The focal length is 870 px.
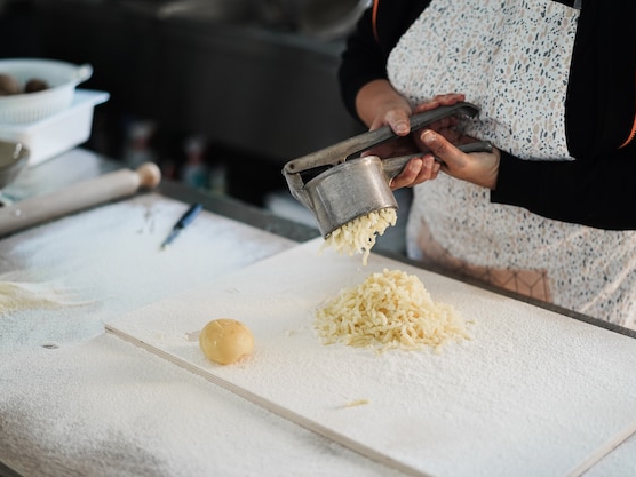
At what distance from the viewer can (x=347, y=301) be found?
135 cm

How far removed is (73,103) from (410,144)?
93 centimetres

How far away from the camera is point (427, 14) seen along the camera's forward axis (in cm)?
160

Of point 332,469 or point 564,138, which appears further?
point 564,138

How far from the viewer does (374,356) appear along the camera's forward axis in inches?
49.7

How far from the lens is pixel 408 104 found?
1.64 metres

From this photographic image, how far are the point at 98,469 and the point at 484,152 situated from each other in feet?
2.58

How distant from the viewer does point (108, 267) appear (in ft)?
5.15

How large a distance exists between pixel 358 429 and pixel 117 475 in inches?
11.7

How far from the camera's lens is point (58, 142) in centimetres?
208

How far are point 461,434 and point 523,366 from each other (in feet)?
0.65

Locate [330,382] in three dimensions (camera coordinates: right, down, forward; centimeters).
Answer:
(2, 20, 119)

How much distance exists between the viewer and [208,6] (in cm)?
334

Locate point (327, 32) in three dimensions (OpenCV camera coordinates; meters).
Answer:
(0.03, -0.72, 3.03)

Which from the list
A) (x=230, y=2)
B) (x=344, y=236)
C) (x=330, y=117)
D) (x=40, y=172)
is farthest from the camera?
(x=230, y=2)

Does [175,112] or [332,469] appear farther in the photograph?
[175,112]

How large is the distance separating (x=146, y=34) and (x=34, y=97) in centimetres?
135

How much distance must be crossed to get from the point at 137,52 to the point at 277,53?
701 millimetres

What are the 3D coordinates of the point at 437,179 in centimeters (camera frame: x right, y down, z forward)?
(23, -11, 165)

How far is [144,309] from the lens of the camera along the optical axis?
1.38 metres

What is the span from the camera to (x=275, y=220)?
1.78 m

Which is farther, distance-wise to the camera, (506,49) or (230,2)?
(230,2)

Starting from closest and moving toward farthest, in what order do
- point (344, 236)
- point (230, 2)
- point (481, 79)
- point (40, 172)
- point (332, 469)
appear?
point (332, 469), point (344, 236), point (481, 79), point (40, 172), point (230, 2)
